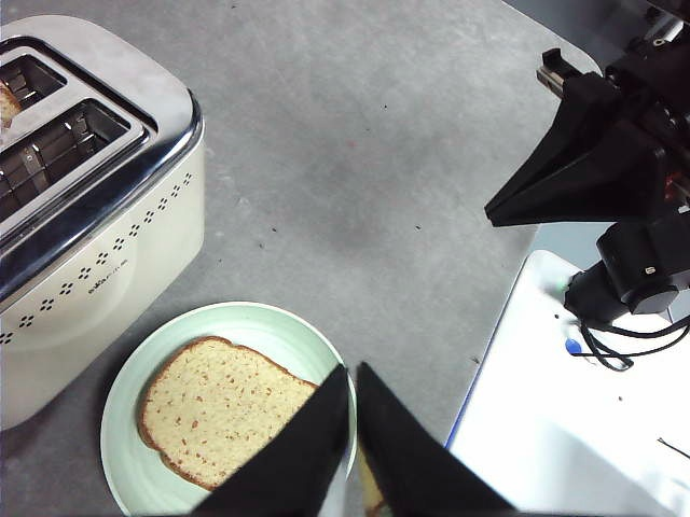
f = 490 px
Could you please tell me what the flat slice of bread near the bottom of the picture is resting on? A pale green plate
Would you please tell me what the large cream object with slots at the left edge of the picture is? A toaster
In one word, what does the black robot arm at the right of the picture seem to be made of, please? Plastic
Work out how far the plate located at (x=130, y=474) is from the camera's viewpoint. 37.1 cm from the camera.
